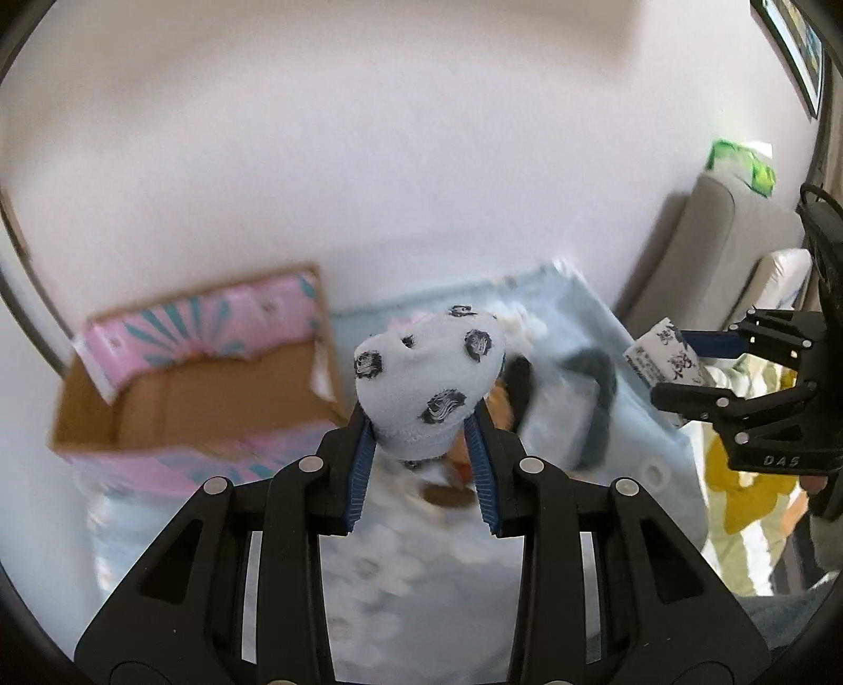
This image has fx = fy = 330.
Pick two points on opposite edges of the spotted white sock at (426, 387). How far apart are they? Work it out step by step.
True size ≈ 4.7 cm
Edges: (364, 411), (503, 360)
Size in the image = √((503 − 364)² + (411 − 360)²) = 148 px
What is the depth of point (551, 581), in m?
0.045
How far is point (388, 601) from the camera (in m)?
0.208
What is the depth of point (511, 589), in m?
0.216
